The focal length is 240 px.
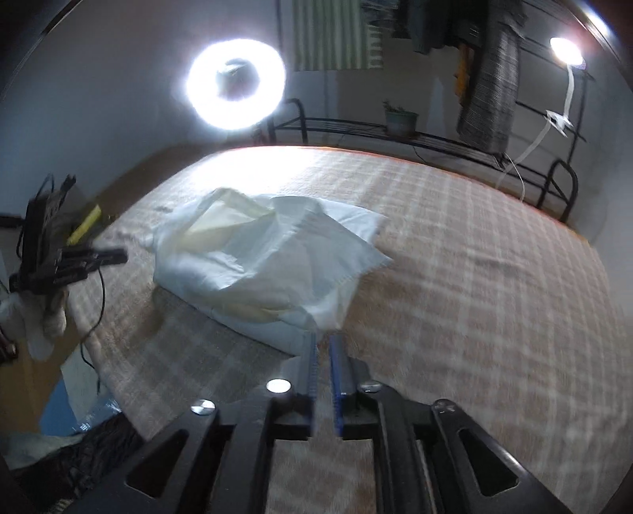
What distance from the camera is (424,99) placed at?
1.02 metres

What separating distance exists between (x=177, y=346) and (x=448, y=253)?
0.31 m

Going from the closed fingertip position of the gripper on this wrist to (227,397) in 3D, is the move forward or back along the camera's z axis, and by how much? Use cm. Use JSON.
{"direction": "forward", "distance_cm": 3.6}

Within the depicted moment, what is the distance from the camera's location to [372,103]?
3.890ft

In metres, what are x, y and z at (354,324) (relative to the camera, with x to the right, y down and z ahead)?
(0.030, 0.045, 0.206)

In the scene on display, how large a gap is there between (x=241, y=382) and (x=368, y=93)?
61.03 inches

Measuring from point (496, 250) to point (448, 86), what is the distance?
125.2 cm

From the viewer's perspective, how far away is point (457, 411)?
0.06 metres

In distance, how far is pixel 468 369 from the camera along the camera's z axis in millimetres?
159

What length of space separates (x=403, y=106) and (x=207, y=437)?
1552 mm

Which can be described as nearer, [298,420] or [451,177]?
[298,420]

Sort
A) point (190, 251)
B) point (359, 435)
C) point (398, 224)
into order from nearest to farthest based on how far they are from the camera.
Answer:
point (359, 435) < point (190, 251) < point (398, 224)

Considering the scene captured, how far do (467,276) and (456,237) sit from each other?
0.07 meters

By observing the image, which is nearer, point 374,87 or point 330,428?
point 330,428

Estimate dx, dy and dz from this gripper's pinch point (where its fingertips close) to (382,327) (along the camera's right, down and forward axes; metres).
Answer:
(0.052, 0.011, 0.071)

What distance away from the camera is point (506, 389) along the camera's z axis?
0.14m

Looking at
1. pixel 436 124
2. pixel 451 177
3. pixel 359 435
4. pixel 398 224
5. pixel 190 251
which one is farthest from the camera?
pixel 436 124

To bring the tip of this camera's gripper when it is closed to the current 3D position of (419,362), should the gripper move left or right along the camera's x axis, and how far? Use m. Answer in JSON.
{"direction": "right", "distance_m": 0.077}

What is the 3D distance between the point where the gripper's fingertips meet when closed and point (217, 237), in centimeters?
14.1

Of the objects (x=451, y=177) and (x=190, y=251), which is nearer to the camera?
(x=190, y=251)

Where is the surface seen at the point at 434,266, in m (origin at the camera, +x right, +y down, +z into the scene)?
(0.124, -0.006, 0.245)

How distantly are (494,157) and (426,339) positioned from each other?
1.08 m

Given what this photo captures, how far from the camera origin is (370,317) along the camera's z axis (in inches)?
8.24

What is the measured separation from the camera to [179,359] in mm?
189

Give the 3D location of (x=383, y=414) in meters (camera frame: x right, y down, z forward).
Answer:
(0.019, 0.042, 0.062)

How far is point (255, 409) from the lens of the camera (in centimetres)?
6.3

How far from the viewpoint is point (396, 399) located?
0.07 m
